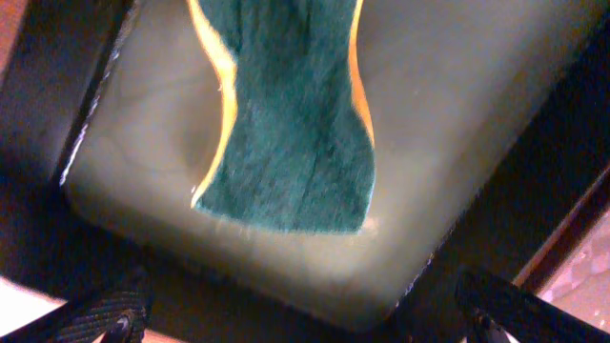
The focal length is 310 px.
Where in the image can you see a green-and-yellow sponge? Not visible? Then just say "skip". (296, 125)
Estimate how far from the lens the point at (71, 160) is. 132 mm
